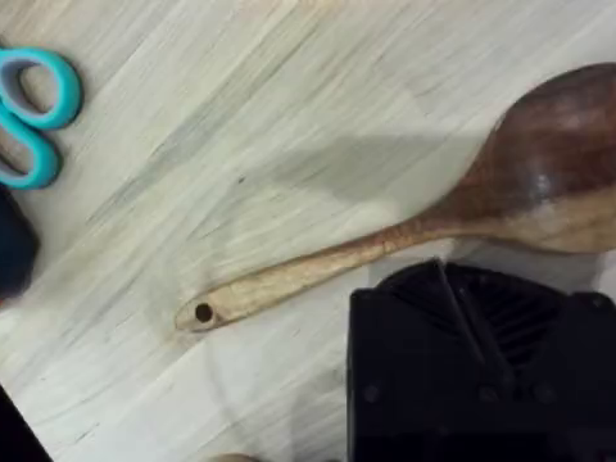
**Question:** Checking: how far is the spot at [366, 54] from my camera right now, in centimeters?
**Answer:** 21 cm

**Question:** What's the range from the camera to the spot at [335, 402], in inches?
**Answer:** 9 in

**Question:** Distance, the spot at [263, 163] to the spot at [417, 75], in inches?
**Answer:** 3 in

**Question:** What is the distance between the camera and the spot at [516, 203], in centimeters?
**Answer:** 19 cm

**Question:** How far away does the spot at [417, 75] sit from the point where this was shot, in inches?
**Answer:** 8 in

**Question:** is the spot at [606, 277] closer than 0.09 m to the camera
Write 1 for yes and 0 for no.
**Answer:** 0

